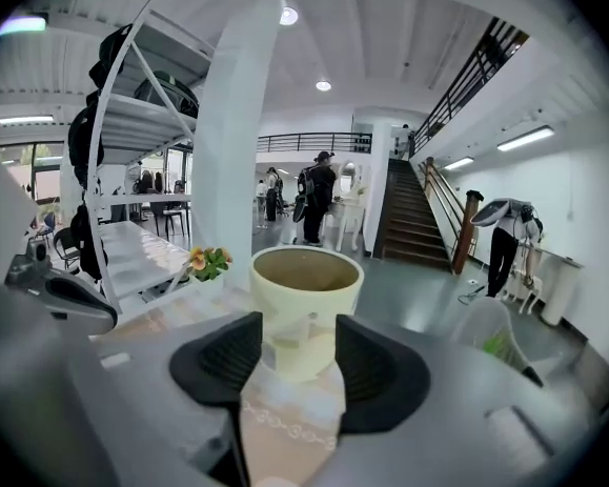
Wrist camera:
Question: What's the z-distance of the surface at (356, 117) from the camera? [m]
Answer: 4.49 meters

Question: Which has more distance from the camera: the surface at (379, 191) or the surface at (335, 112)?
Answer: The surface at (335, 112)

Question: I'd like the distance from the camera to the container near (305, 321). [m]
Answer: 0.18 meters

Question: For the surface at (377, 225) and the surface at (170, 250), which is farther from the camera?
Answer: The surface at (377, 225)

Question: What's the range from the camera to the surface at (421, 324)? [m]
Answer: 1.07 meters

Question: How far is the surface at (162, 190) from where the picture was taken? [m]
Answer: 3.49 meters

